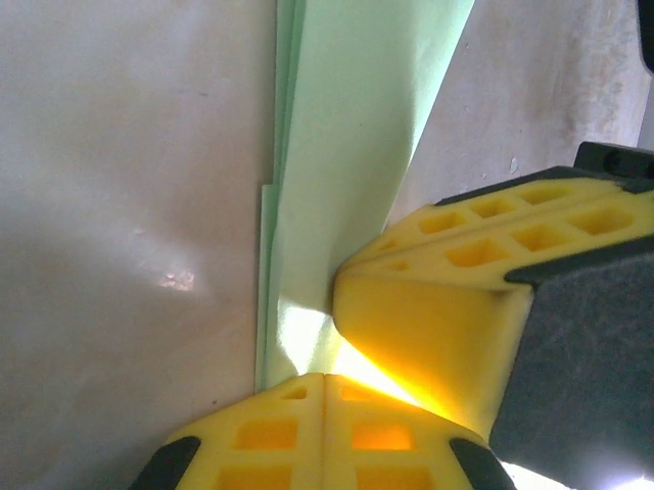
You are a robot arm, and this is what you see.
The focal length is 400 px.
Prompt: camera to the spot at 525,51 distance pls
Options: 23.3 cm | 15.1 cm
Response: 15.1 cm

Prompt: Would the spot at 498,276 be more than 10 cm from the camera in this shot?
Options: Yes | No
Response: No

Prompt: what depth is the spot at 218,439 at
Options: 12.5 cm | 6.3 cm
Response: 6.3 cm

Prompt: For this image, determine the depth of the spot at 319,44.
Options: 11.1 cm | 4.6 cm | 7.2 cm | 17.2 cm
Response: 7.2 cm

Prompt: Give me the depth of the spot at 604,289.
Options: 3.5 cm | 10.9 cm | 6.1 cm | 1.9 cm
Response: 6.1 cm

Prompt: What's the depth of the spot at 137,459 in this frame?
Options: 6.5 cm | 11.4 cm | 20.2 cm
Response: 6.5 cm

